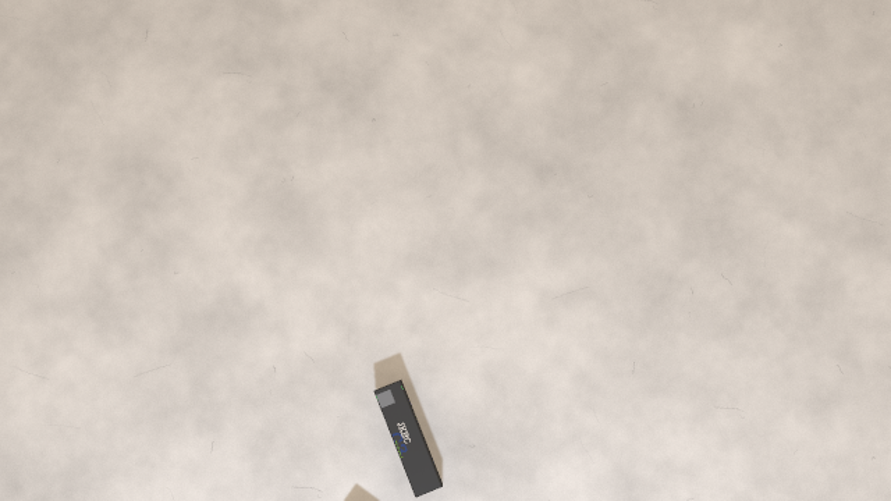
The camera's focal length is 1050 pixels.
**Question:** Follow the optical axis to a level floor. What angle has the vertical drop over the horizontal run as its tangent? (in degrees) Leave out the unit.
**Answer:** 84

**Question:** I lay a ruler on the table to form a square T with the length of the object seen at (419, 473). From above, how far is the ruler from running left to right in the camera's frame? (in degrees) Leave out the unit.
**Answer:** 21

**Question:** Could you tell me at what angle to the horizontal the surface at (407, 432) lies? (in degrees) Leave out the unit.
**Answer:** 0

